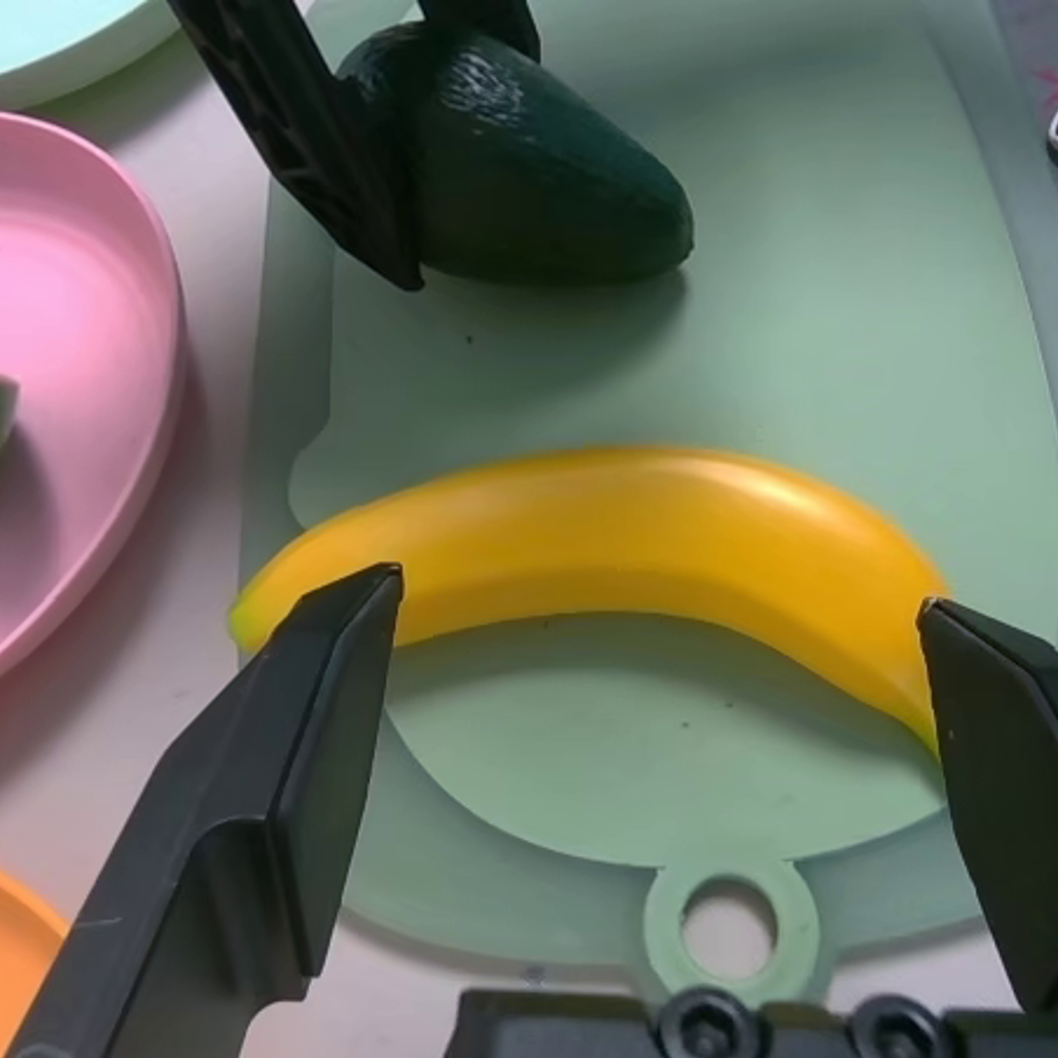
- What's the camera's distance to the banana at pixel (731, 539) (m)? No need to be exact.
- Depth: 0.17 m.
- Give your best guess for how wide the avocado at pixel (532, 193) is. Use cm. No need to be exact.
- I'd say 5 cm.
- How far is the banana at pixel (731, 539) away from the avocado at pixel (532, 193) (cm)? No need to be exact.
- Close to 9 cm.
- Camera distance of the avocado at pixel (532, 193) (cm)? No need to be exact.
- Close to 20 cm.
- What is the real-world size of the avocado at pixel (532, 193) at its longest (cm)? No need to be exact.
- Roughly 8 cm at its longest.
